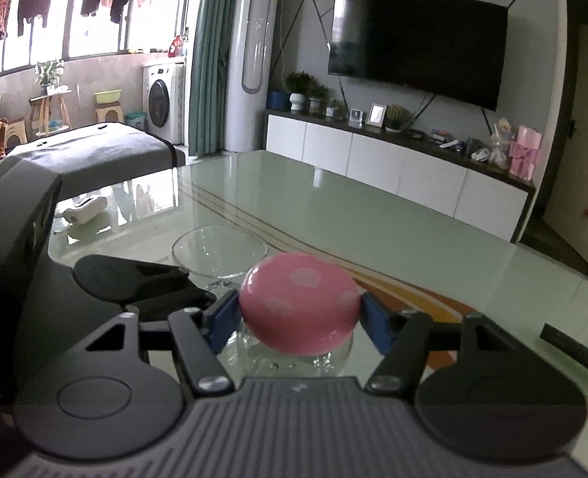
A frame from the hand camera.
Figure out the depth difference between the point at (x=207, y=145) and the closer point at (x=537, y=224)
Use a full sentence. -> Along the optical axis, the point at (x=207, y=145) lies beyond the point at (x=537, y=224) by 0.96 m.
Does the camera see the point at (x=266, y=108) at a greater distance than the point at (x=184, y=175)? -> Yep.
From where the camera is, is the point at (x=342, y=315) the more distant one compared to the point at (x=132, y=100)? -> Nope.
If I drew a straight line from the point at (x=266, y=108) to the point at (x=207, y=145), how long would it be? Use a full sentence. -> Taking depth into account, the point at (x=266, y=108) and the point at (x=207, y=145) are 0.74 m apart.
From where this photo was taken, how far away is the point at (x=78, y=103)? Tell me briefly. -> The point at (x=78, y=103) sits 2.61 m from the camera.
how far apart the point at (x=342, y=315) and the point at (x=132, y=100)
Use a full sentence. -> The Euclidean distance from the point at (x=342, y=315) to the point at (x=132, y=100) measures 4.14 m.
